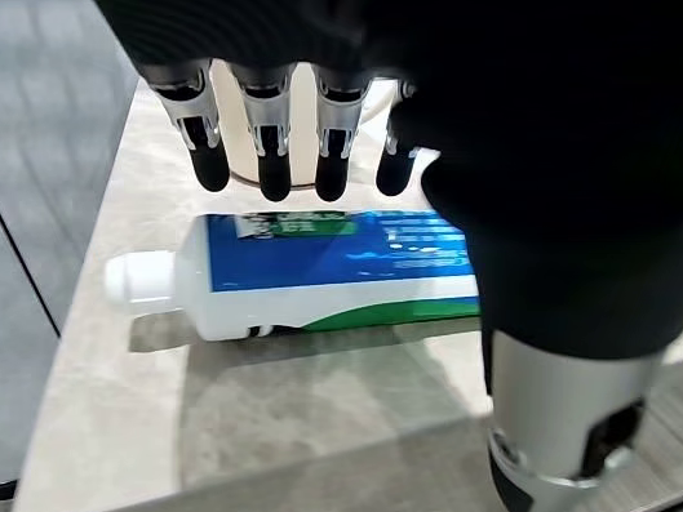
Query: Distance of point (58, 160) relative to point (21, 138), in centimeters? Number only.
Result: 4.1
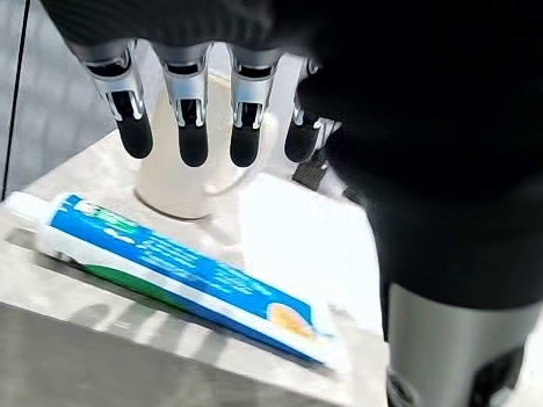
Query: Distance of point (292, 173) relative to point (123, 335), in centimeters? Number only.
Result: 49.9
